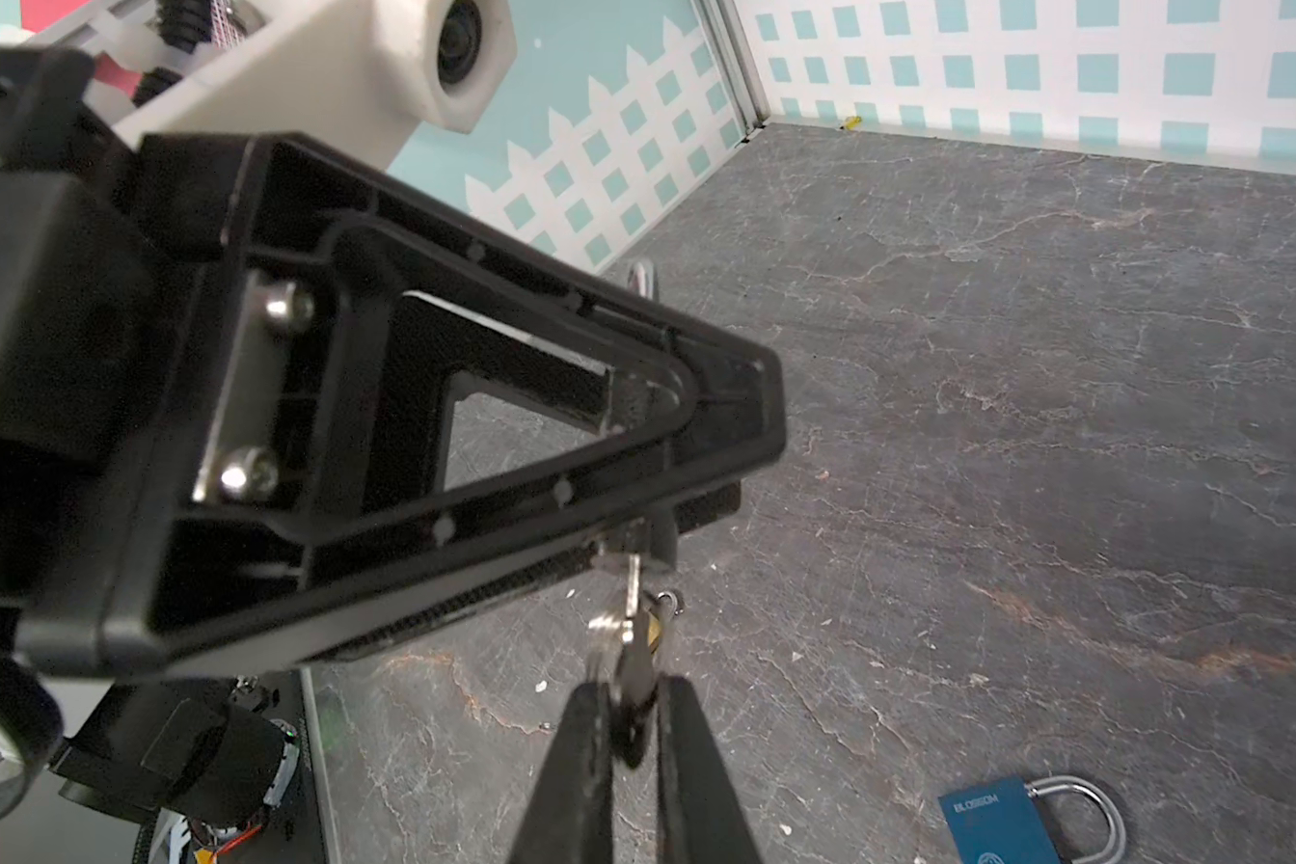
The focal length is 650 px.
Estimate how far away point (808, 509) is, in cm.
41.4
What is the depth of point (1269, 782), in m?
0.245
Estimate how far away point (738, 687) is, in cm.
36.0
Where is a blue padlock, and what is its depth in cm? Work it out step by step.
Position in the image: (1013, 861)
Edges: (960, 856), (1119, 815)
Apparent size = √((1119 − 960)² + (856 − 815)²) = 164 px
Physical size ≈ 6.2 cm
Depth = focal length × physical size / apparent size = 650 × 6.2 / 164 = 24.6 cm
